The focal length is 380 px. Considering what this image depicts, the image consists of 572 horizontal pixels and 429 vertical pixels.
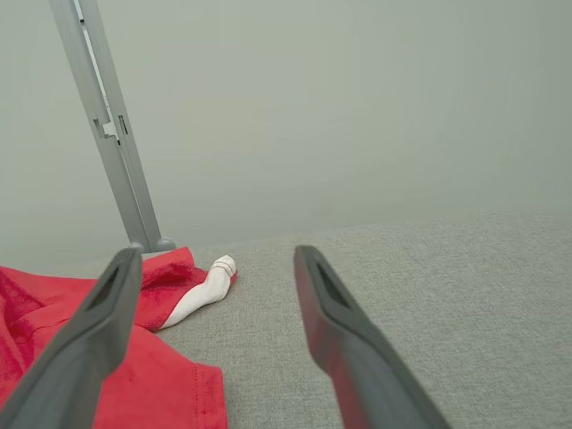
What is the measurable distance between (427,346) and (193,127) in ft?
1.810

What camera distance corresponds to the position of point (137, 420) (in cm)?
20.9

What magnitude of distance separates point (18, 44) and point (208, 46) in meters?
0.348

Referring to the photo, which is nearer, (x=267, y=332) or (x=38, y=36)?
(x=267, y=332)

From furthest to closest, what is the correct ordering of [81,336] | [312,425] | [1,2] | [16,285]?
[1,2] → [16,285] → [312,425] → [81,336]

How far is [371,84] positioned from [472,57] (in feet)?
0.525

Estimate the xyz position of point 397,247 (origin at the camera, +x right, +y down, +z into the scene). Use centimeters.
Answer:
(11.1, 3.4, 42.6)

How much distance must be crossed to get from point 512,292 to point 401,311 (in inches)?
3.59

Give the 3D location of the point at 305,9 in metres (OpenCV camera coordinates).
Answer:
(0.029, -0.328, 0.642)

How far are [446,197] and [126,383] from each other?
27.54 inches

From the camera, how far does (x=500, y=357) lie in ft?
0.924

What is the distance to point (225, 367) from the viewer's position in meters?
0.277

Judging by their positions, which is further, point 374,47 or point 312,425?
point 374,47

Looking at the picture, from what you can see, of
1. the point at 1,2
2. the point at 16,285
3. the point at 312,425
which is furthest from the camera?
the point at 1,2

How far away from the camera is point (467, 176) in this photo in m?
0.778

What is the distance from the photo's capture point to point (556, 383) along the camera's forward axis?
261 mm

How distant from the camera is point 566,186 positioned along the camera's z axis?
798mm

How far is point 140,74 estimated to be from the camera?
25.75 inches

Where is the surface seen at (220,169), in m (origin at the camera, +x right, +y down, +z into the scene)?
(-0.126, -0.089, 0.737)

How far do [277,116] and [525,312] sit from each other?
0.495m

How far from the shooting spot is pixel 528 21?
68.1cm

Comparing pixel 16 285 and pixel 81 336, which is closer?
pixel 81 336

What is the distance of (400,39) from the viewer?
2.212ft
